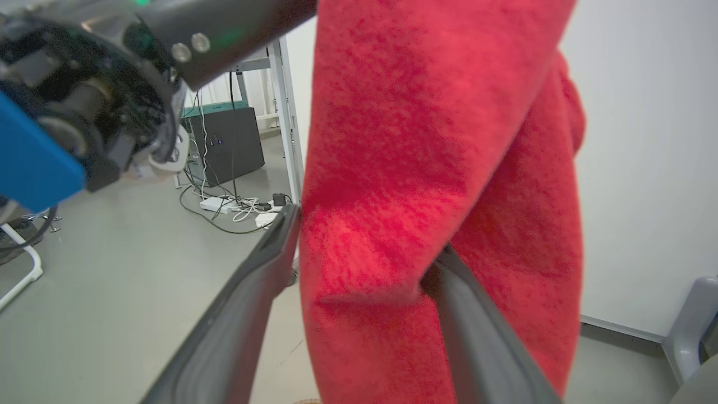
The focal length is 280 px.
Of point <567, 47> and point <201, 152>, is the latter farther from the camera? yes
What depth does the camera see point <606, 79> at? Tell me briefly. The camera sees point <606, 79> at a depth of 17.7 inches.
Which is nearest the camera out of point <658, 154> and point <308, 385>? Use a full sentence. Between point <658, 154> and point <308, 385>, the one closer to the camera is point <658, 154>.
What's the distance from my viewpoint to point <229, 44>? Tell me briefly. Judging by eye, point <229, 44> is 3.0 inches from the camera.
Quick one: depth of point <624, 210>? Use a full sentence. In this image, the depth of point <624, 210> is roughly 19.8 inches.
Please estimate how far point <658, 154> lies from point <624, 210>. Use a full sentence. Measured point to point, point <658, 154> and point <624, 210> are 4.5 inches apart.
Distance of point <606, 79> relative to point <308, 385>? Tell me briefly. The distance of point <308, 385> from point <606, 79> is about 32.3 inches.
